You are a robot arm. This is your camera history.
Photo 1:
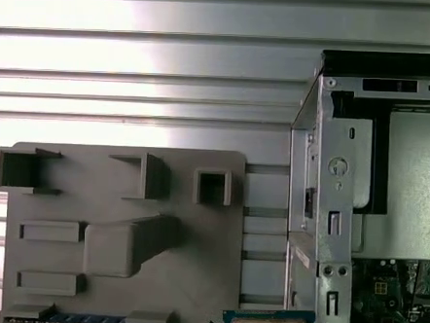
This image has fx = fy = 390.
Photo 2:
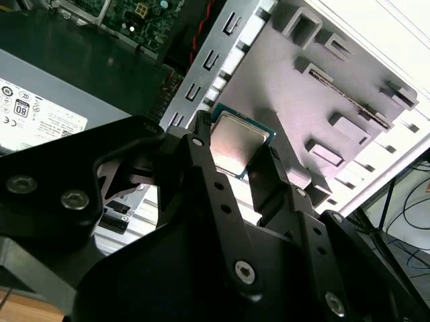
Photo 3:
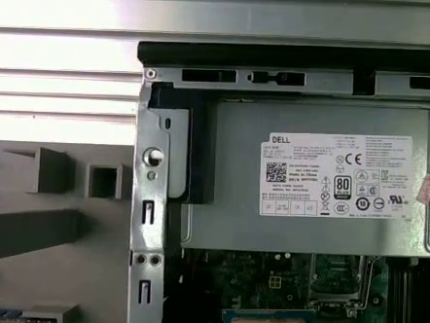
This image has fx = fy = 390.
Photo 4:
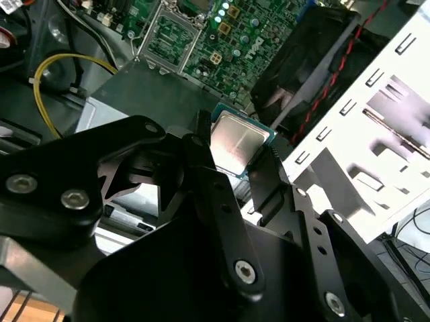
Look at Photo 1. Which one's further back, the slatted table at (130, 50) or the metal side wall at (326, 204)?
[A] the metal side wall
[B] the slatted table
B
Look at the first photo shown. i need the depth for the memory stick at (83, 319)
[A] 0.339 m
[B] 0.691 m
A
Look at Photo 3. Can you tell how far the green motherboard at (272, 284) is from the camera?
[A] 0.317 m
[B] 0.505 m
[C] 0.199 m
A
